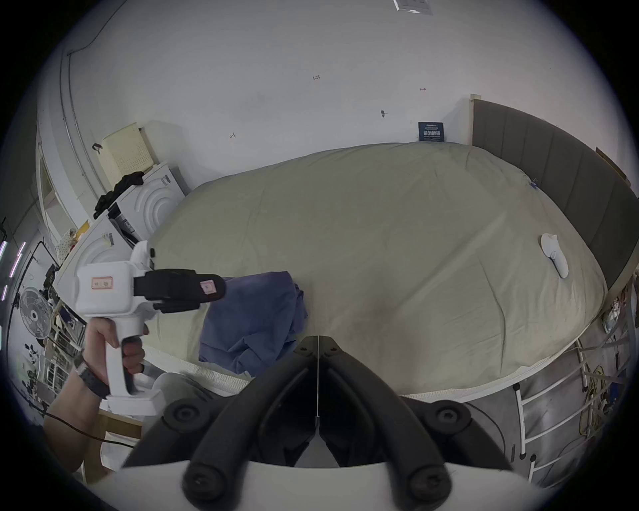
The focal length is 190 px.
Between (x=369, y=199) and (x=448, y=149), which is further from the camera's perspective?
(x=448, y=149)

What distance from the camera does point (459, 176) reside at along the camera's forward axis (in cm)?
52.1

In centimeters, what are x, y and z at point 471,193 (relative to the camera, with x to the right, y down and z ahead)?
(47.5, -19.6, 44.6)

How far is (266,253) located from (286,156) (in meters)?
0.931

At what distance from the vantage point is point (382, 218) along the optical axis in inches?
18.08

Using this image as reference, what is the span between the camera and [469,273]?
29.6cm

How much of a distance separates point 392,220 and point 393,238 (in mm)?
66

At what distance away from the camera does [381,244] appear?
40.0 centimetres

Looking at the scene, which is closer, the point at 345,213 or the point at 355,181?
the point at 345,213

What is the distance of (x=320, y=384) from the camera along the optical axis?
80 millimetres

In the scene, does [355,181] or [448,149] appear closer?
[355,181]

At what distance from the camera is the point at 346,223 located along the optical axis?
47.6 centimetres

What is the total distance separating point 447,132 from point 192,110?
1722 mm

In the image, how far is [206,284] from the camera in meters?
0.211

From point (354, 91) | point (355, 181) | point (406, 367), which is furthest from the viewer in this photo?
point (354, 91)

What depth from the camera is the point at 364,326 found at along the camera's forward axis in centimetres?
28.9

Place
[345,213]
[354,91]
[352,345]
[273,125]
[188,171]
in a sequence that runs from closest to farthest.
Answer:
[352,345] → [345,213] → [354,91] → [273,125] → [188,171]

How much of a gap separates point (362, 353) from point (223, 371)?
0.261m

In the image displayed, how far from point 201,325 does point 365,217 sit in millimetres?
477

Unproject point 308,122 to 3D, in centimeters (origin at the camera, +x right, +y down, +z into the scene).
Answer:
(-6.8, -80.1, 95.0)

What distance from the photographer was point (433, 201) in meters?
0.459

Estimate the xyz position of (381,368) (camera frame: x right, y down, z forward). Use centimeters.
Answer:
(9.2, 16.6, 23.7)

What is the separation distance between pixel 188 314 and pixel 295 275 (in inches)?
11.49
